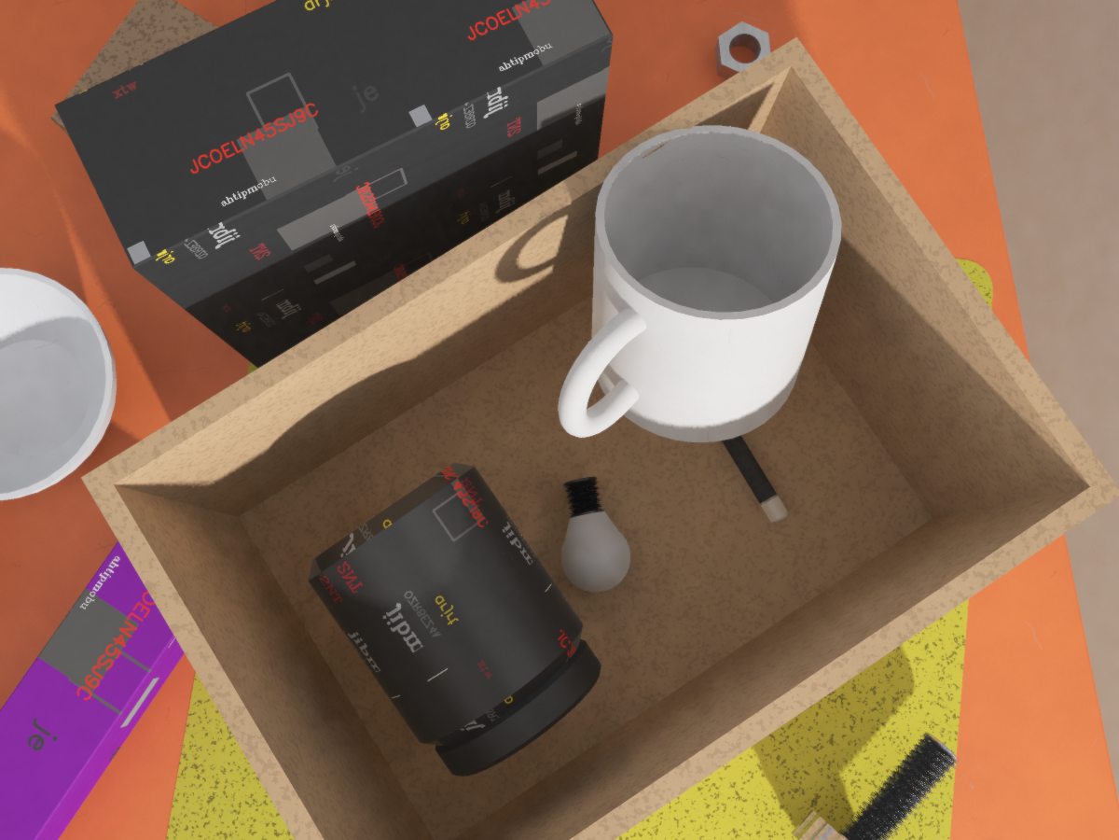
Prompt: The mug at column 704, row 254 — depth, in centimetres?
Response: Approx. 48.7 cm.

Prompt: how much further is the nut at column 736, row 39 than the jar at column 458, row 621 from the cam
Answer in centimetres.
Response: Approx. 16.4 cm.

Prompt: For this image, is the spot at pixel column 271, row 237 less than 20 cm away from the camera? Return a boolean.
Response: False

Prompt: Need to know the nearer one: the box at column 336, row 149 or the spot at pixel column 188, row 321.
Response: The box at column 336, row 149.

